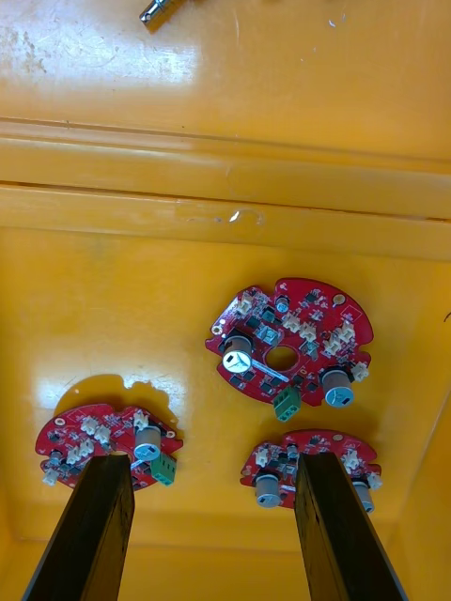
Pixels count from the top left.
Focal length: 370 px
sensor-to-circuit boards located at [287, 352] distance:
22.1 cm
the surface at [412, 68] z distance from camera:
16.9 cm
depth at the surface at [428, 271]:
20.7 cm
the surface at [421, 295] depth (from camera):
21.2 cm
the surface at [318, 380] z distance from camera:
22.4 cm
camera depth of the surface at [127, 445]:
24.1 cm
depth to the surface at [289, 419]:
24.4 cm
the surface at [341, 60] depth (from camera):
16.8 cm
